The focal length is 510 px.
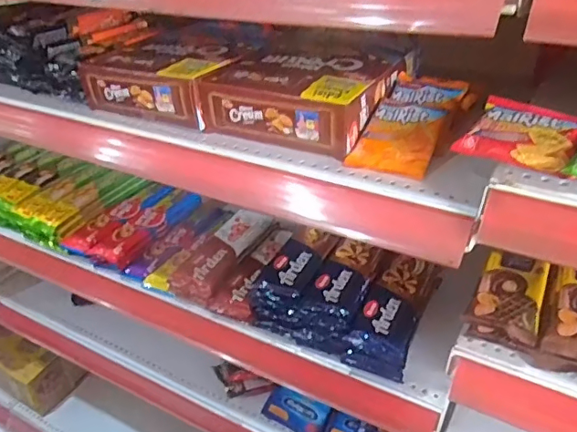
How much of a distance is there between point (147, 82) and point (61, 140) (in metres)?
0.180

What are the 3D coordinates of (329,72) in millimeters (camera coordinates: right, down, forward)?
(39, -139, 496)

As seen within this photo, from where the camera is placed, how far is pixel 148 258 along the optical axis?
0.747 meters

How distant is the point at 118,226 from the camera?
771 millimetres

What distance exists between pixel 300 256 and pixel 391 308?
128 millimetres

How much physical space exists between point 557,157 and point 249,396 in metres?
0.599

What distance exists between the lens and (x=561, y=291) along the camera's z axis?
458 millimetres

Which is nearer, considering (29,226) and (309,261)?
(309,261)

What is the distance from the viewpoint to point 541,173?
362 mm

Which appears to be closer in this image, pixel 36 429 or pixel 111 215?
pixel 111 215

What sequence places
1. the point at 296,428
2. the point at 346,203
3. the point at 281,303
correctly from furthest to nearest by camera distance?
the point at 296,428
the point at 281,303
the point at 346,203

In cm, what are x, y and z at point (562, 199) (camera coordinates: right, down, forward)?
(18.7, -1.2, 34.6)

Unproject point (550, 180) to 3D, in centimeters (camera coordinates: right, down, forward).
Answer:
(18.7, -2.6, 36.3)

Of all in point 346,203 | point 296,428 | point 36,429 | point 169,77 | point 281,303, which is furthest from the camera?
point 36,429

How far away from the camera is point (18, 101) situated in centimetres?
65.6

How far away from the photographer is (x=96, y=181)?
0.838 meters

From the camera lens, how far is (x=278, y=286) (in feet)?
1.895

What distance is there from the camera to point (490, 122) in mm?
405

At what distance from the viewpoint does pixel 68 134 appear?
628mm

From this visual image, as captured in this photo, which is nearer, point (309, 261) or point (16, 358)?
point (309, 261)

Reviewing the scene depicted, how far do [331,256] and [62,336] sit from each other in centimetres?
58.3

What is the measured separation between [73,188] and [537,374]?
701mm

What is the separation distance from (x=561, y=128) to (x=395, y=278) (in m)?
0.264
